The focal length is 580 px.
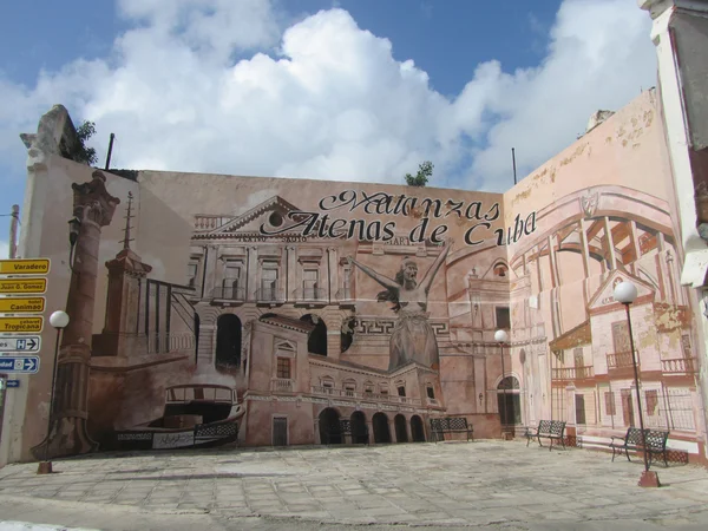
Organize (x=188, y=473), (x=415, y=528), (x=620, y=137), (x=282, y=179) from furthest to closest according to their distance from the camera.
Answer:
(x=282, y=179) → (x=620, y=137) → (x=188, y=473) → (x=415, y=528)

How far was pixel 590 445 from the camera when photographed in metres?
12.5

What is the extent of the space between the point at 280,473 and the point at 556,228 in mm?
8873

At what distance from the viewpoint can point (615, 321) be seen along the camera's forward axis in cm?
1198

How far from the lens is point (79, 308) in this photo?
42.7ft

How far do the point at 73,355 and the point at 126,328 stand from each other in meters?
1.26

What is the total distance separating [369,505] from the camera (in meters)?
6.81

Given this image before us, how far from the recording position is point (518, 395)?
15.3 m

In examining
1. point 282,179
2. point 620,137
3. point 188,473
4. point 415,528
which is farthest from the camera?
point 282,179

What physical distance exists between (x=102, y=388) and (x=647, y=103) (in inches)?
512

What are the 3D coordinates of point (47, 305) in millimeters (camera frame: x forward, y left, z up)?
(12688, 6728, -869)

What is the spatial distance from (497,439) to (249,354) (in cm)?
682

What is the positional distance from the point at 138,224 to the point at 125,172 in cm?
136

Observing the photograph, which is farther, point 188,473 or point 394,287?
point 394,287

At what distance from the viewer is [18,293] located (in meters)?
9.52

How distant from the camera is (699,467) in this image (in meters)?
9.55

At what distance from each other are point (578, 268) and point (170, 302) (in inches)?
381

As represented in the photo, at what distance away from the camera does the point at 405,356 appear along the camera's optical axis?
15.1 metres

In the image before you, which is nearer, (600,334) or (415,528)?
(415,528)

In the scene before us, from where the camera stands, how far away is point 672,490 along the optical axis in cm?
762

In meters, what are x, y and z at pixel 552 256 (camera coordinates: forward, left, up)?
(14.24, -4.90, 0.22)

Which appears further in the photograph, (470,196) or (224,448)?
(470,196)

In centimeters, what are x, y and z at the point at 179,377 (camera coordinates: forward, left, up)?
(1374, 414, -265)
